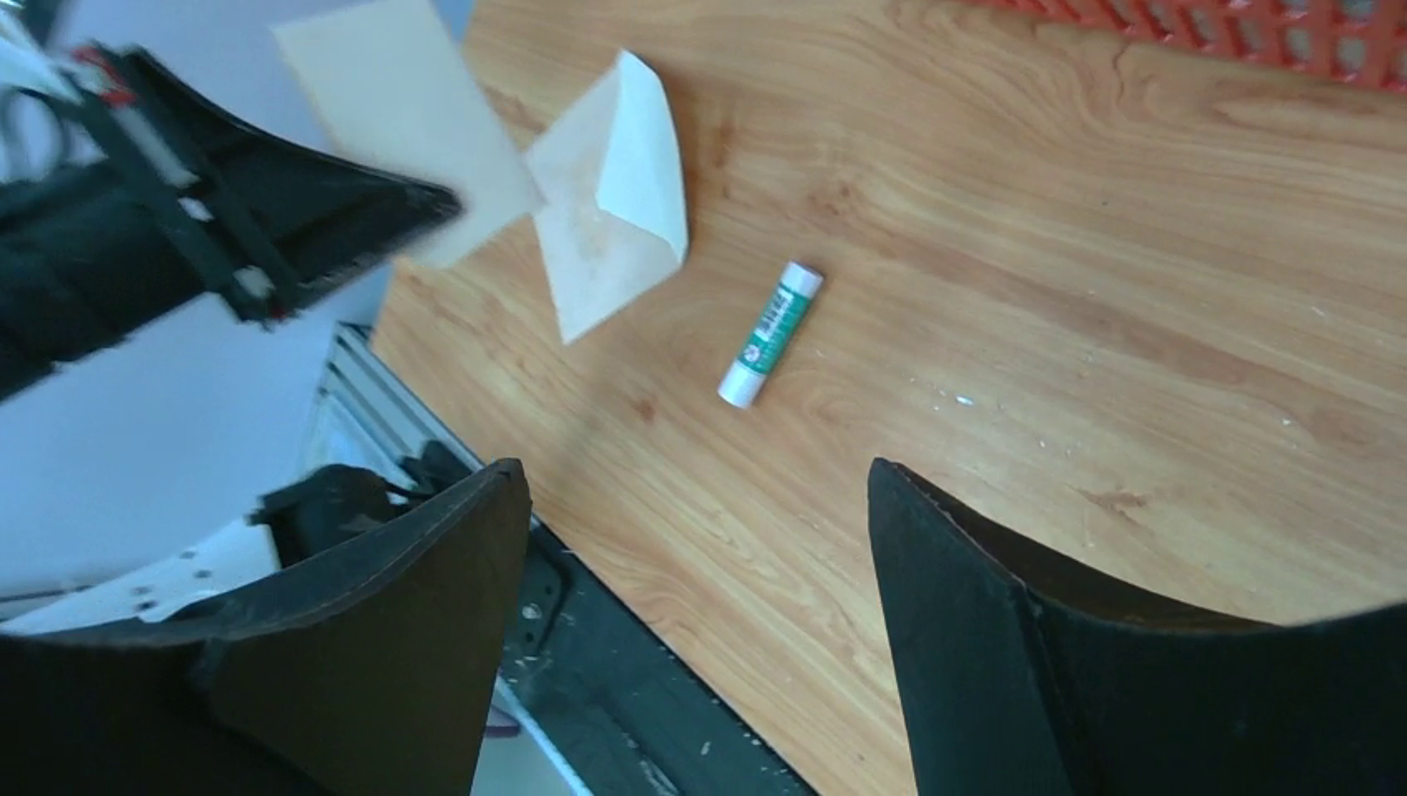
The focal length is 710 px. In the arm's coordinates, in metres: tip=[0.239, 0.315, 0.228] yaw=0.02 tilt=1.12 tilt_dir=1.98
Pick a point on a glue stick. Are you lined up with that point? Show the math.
Glue stick: pixel (798, 286)
Spot straight below the gripper: (984, 473)
Error right in the image ≈ -0.082 m
Error up in the image ≈ 0.096 m
Image right, in the arm's axes = (cos(yaw), sin(yaw)) = (cos(0.02), sin(0.02)) = (1.000, 0.020)
Image up, in the arm's axes = (-sin(yaw), cos(yaw)) = (-0.020, 1.000)
Move = error right × image right + error up × image up = -0.082 × (1.000, 0.020) + 0.096 × (-0.020, 1.000) = (-0.084, 0.094) m
Target = tip + move = (0.239, 0.315) + (-0.084, 0.094) = (0.155, 0.409) m
Length of the move = √((-0.084)² + 0.094²) = 0.126 m
Lined up (within 0.02 m)? 0.126 ≥ 0.02, so no
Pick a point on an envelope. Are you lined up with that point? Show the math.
Envelope: pixel (603, 158)
Spot straight below the gripper: (984, 473)
Error right in the image ≈ -0.241 m
Error up in the image ≈ 0.215 m
Image right, in the arm's axes = (cos(yaw), sin(yaw)) = (cos(0.02), sin(0.02)) = (1.000, 0.020)
Image up, in the arm's axes = (-sin(yaw), cos(yaw)) = (-0.020, 1.000)
Move = error right × image right + error up × image up = -0.241 × (1.000, 0.020) + 0.215 × (-0.020, 1.000) = (-0.245, 0.210) m
Target = tip + move = (0.239, 0.315) + (-0.245, 0.210) = (-0.006, 0.525) m
Length of the move = √((-0.245)² + 0.210²) = 0.323 m
Lined up (within 0.02 m)? 0.323 ≥ 0.02, so no
